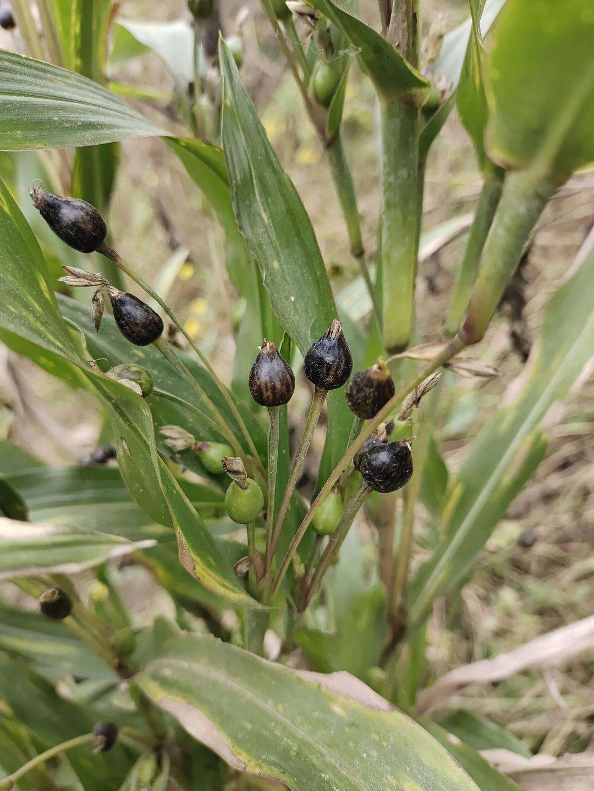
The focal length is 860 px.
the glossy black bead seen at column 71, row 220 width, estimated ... 6 mm
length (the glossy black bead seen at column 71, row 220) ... 13 mm
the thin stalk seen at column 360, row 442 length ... 45 mm
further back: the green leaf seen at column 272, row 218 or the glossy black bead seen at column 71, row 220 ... the green leaf
